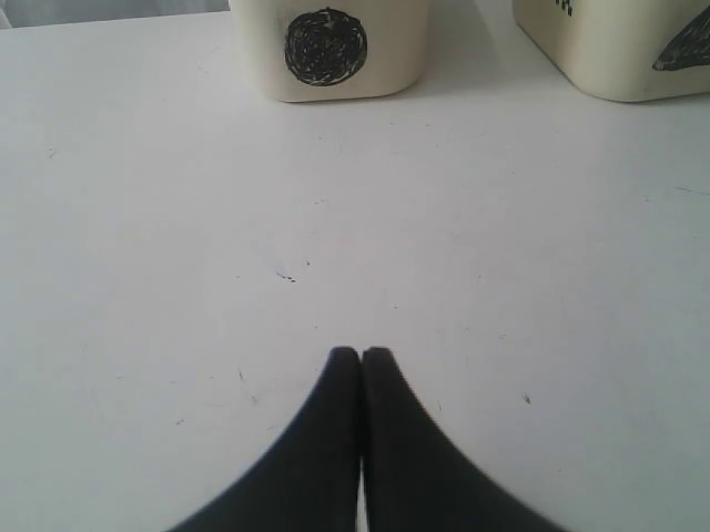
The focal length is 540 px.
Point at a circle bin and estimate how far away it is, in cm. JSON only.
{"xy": [312, 50], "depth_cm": 43.8}
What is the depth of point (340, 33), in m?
0.429
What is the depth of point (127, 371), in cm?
28.3
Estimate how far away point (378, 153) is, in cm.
41.8
